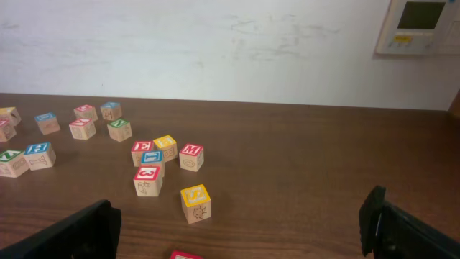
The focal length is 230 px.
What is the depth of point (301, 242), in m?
0.272
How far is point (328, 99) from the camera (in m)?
0.619
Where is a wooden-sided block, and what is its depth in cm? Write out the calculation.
Location: (147, 178)
Opposite edges: (148, 166), (148, 196)
Size in pixels = 196 - 166 = 30 px
Actual size ~ 4.1 cm
Depth = focal length * actual size / size in pixels = 230 * 4.1 / 30 = 31.4 cm
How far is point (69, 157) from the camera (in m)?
0.400
